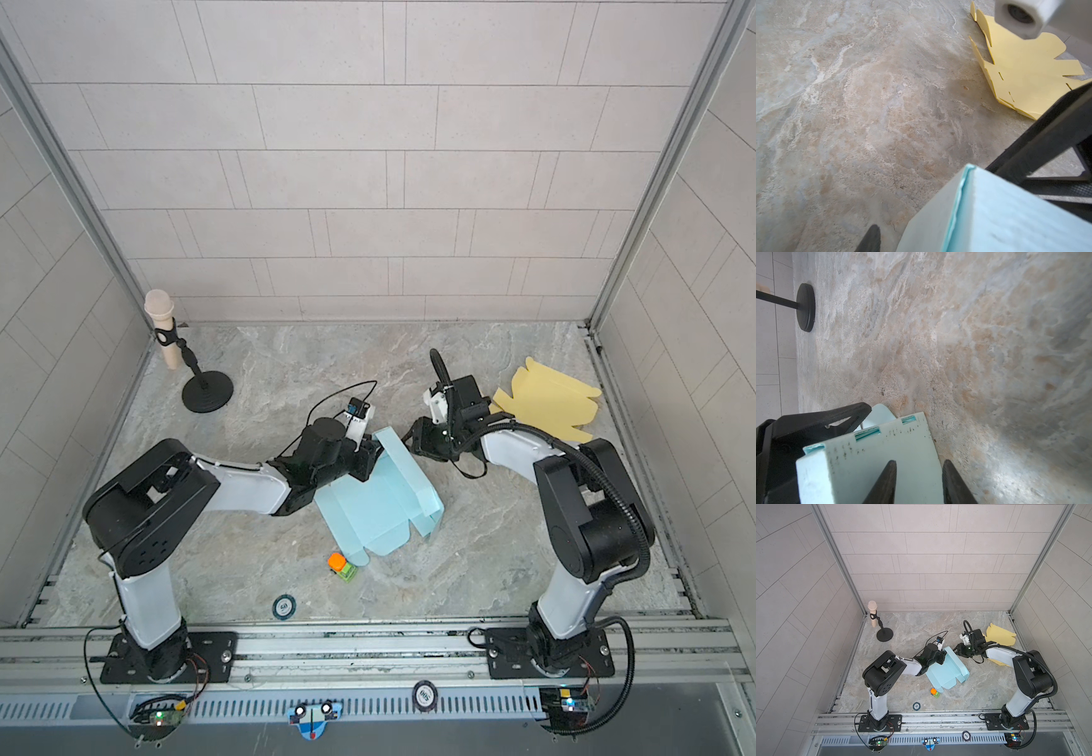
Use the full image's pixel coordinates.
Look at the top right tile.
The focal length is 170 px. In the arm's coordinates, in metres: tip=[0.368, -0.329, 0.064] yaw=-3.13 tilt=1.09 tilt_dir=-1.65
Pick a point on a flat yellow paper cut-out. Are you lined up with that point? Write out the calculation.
Flat yellow paper cut-out: pixel (1023, 77)
Where the gripper would land if lowered straight down: (892, 244)
Error right in the image: about 0.220 m
Error up in the image: about 0.237 m
Image right, in the arm's axes = (cos(yaw), sin(yaw)) = (cos(-3.13), sin(-3.13)) = (-1.000, -0.012)
Image up, in the arm's axes = (-sin(yaw), cos(yaw)) = (0.012, -1.000)
Move = error right * image right + error up * image up = 0.220 * (-1.000, -0.012) + 0.237 * (0.012, -1.000) = (-0.217, -0.240) m
Goal = tip + move = (0.368, -0.329) + (-0.217, -0.240) = (0.151, -0.569) m
Length of the move = sqrt((-0.217)^2 + (-0.240)^2) = 0.324 m
Lined up (within 0.02 m)? 0.324 >= 0.02, so no
